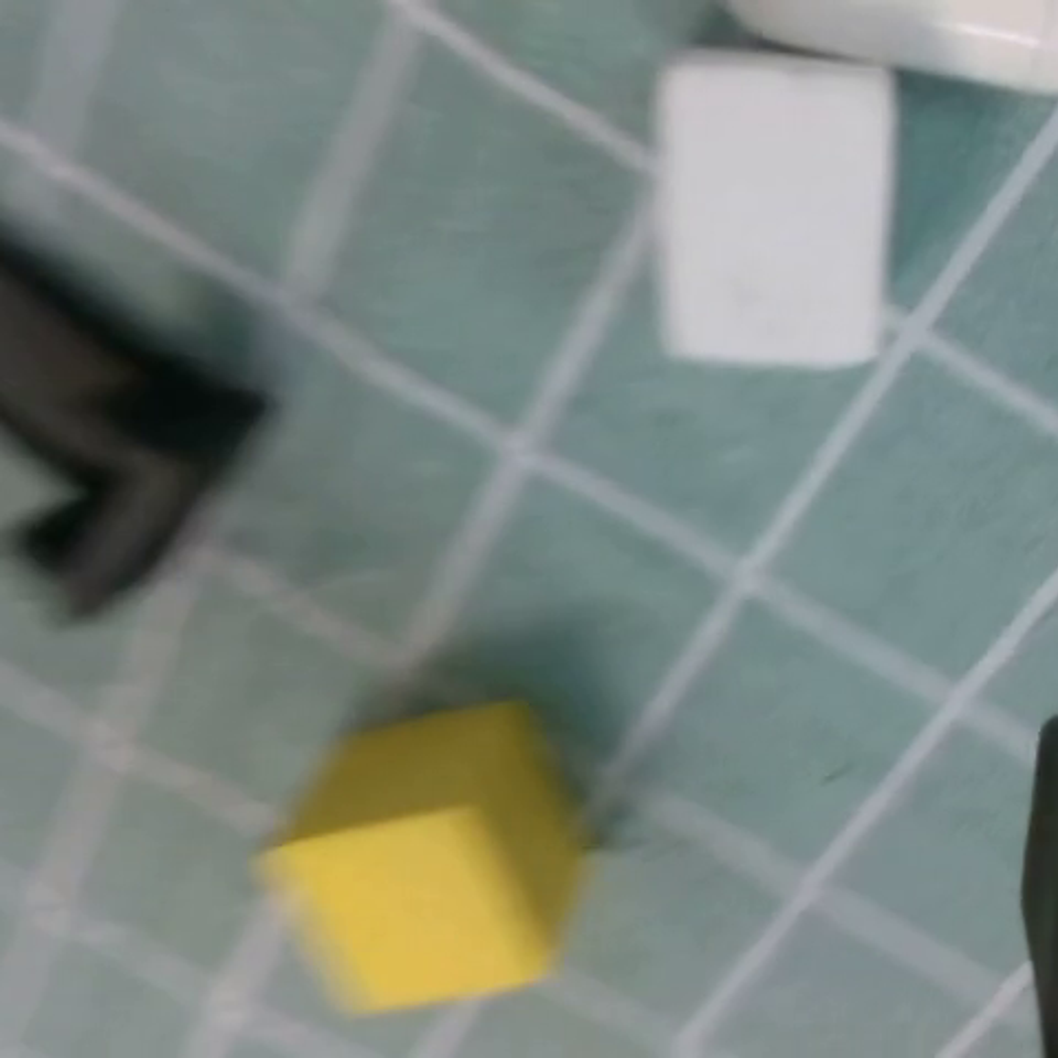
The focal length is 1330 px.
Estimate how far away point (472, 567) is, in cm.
21.5
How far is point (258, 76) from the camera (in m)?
0.182
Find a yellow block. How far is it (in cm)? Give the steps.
Pixel: (428, 858)
Edge pixels: (290, 896), (579, 824)
Size in pixels = sqrt((579 - 290)^2 + (896 - 824)^2) = 298 px
True size ≈ 4.9 cm
Depth = focal length * true size / size in pixels = 1330 * 4.9 / 298 = 21.9 cm
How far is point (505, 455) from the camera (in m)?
0.205
